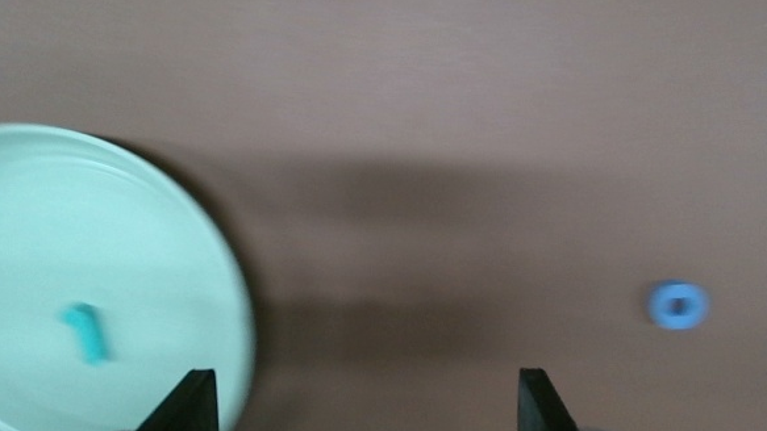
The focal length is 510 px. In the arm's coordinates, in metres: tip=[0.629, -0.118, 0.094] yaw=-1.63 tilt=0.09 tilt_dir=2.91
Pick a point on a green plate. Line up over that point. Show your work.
Green plate: pixel (112, 292)
Going straight down, the gripper lands at: (384, 271)
Gap right in the picture: about -0.142 m
Gap up in the picture: about -0.007 m
Picture right, in the arm's axes = (cos(yaw), sin(yaw)) = (cos(-1.63), sin(-1.63)) = (-0.059, -0.998)
Picture up, in the arm's axes = (-sin(yaw), cos(yaw)) = (0.998, -0.059)
Move = gap right * picture right + gap up * picture up = -0.142 * (-0.059, -0.998) + (-0.007) * (0.998, -0.059) = (0.001, 0.142) m
New position = tip + move = (0.629, -0.118) + (0.001, 0.142) = (0.630, 0.024) m
Distance to move = sqrt(0.001^2 + 0.142^2) = 0.142 m
Lined up before moving (within 0.02 m)? 0.142 >= 0.02, so no
